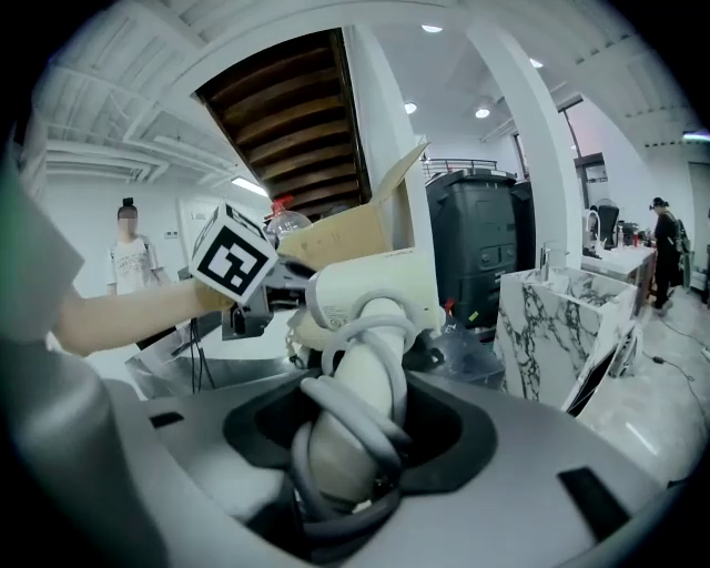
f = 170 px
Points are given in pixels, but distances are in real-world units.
(1) need distance pixel (340, 287) to pixel (350, 215)
Solution: 46.7 cm
(2) Can you tell if pixel (223, 176) is more than 100 cm away from the camera? Answer yes or no.
Solution: Yes
(3) Estimate the camera's range to pixel (215, 294).
Solution: 16.3 cm
(4) how far away is pixel (350, 215) from the camera in this shot
Solution: 52.8 cm
(5) whether pixel (456, 376) is farther from the viewer than pixel (210, 356)
Answer yes or no.
Solution: No
(6) Please tell me whether pixel (282, 256) or pixel (340, 287) is farther from the camera.
Solution: Pixel (282, 256)
